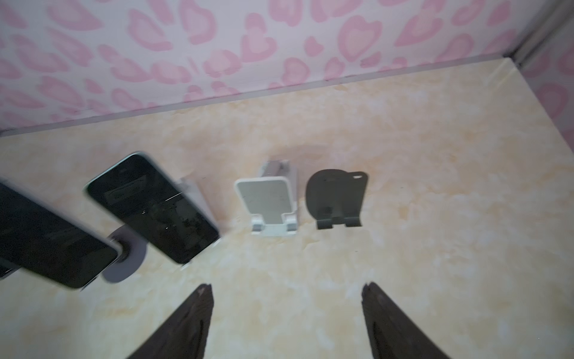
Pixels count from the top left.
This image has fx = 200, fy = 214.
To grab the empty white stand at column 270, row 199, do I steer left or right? Looks like left.
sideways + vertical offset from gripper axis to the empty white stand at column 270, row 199 Move the gripper 1.9 cm left and 4.3 cm down.
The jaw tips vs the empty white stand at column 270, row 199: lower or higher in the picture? The jaw tips are lower in the picture.
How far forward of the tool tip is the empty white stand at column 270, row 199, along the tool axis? 15.1 cm or so.
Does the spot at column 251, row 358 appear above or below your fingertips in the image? In the image, the spot at column 251, row 358 is below the fingertips.
